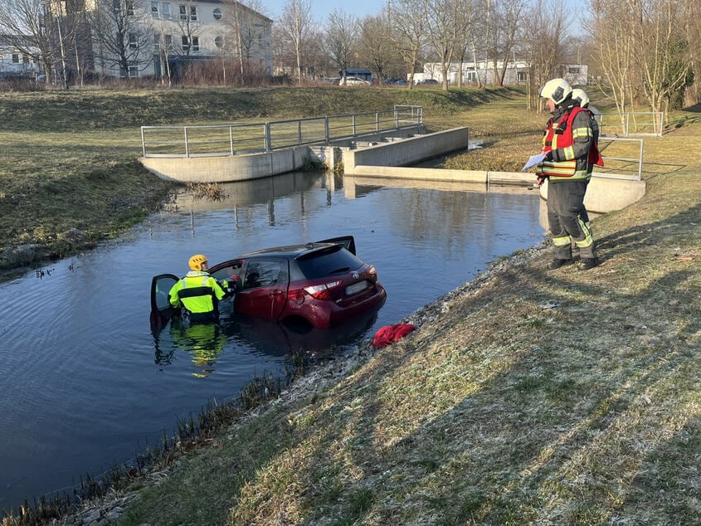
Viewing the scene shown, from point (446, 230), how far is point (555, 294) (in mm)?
8531

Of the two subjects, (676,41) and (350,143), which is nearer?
(350,143)

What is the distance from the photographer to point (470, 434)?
175 inches

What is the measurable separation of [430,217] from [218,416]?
38.2 ft

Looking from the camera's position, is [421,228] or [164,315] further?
[421,228]

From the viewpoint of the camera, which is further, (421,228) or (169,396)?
(421,228)

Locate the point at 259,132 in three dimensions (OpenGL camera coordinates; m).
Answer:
(-4.85, 6.96, -35.38)

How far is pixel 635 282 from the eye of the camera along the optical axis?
23.9ft

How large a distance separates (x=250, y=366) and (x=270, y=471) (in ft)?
12.5

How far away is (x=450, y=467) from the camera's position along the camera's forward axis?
4091mm

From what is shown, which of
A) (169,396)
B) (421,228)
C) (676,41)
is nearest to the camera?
(169,396)

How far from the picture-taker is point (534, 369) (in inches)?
206

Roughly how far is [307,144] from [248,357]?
20.9 metres

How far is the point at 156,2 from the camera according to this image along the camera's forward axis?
72.0 metres

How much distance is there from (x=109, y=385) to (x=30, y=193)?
37.3 feet

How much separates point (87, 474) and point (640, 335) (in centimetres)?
500

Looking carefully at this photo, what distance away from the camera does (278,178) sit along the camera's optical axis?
25923 millimetres

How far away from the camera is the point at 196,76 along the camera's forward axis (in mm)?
53894

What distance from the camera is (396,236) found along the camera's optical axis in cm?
1526

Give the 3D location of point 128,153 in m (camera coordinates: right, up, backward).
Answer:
(-8.46, 4.16, -25.44)

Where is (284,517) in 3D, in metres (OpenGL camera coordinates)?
(-0.40, -1.55, -4.04)

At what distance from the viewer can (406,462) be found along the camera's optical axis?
4.27 metres

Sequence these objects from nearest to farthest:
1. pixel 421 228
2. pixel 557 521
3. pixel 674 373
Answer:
1. pixel 557 521
2. pixel 674 373
3. pixel 421 228
